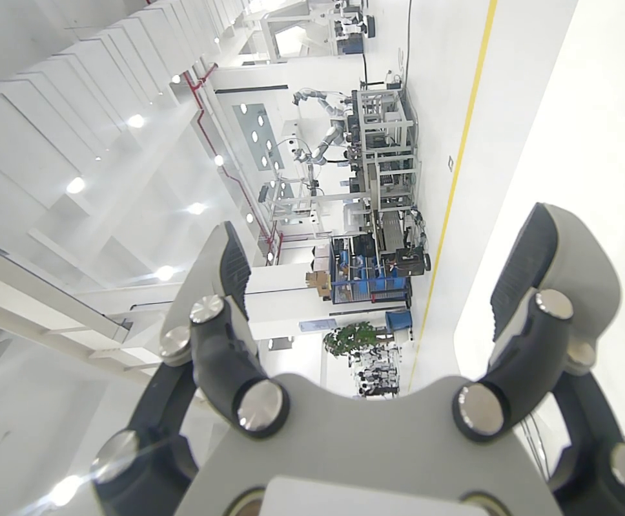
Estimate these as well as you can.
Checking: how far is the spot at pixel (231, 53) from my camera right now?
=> About 5.69 meters.
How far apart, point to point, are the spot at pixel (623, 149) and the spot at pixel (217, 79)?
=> Straight line: 7.02 meters.
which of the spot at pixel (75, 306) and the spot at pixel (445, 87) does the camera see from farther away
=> I'd go with the spot at pixel (75, 306).
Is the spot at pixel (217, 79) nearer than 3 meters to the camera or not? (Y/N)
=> N
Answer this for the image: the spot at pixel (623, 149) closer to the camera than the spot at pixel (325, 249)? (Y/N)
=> Y
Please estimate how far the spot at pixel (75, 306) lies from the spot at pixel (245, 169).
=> About 3.99 meters.
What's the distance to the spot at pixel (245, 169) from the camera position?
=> 6.65 meters.
